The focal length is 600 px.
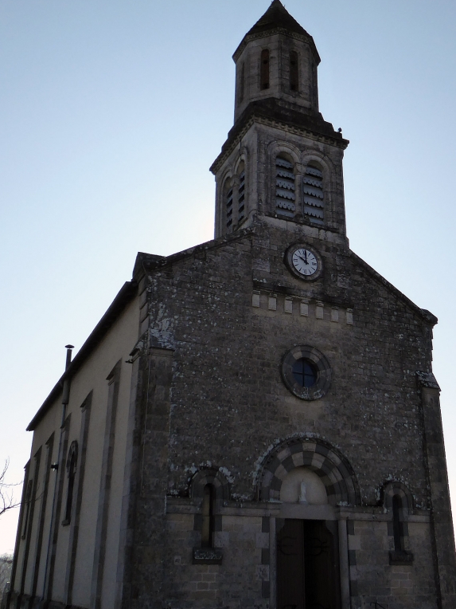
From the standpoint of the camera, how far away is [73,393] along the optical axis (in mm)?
20900

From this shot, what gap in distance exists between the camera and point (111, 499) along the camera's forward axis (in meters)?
13.4

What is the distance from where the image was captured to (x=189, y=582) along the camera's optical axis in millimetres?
11593

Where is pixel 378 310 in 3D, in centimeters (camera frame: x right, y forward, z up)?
(408, 1632, -17)

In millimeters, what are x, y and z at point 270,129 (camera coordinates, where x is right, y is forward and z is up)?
(1247, 17584, 5080)

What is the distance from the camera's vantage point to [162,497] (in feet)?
38.9

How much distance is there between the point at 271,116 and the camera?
17515 millimetres

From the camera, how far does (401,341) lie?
53.3ft

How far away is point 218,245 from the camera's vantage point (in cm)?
1462

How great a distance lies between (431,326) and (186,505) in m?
8.84

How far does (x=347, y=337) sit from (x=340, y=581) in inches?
229

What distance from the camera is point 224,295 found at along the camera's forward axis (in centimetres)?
1422

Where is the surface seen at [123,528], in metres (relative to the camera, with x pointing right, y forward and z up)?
(-2.04, 11.56, -4.36)

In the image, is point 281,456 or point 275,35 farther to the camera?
point 275,35

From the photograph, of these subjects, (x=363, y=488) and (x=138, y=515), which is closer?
(x=138, y=515)

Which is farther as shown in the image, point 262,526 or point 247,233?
point 247,233

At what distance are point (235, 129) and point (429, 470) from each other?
11.2m

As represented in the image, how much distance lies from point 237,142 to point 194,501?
11.0m

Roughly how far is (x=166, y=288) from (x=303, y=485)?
5.55m

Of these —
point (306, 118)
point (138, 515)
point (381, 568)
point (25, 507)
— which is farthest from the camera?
point (25, 507)

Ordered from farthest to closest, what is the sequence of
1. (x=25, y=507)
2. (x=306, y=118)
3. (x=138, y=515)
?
(x=25, y=507)
(x=306, y=118)
(x=138, y=515)

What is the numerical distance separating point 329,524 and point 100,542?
523 centimetres

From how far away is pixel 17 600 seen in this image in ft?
72.4
